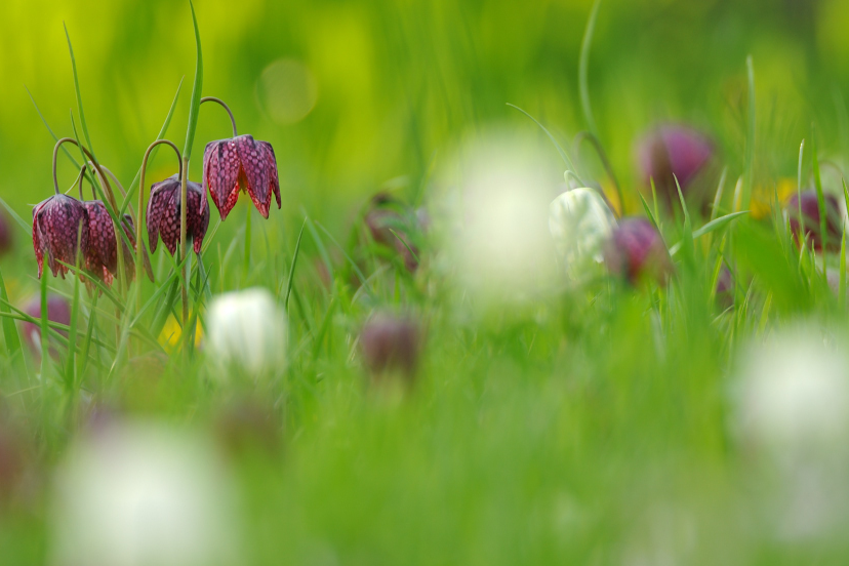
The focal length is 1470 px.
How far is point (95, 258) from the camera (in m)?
0.671
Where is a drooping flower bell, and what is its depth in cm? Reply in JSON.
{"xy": [239, 171], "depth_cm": 66.6}
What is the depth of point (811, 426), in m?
0.527
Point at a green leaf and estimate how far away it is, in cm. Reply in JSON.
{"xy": [196, 87], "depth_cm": 65.9}
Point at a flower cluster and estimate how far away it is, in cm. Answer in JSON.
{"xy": [162, 210], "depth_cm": 68.2}
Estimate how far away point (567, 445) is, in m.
0.535
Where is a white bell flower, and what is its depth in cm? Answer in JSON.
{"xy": [246, 333], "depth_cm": 62.2}
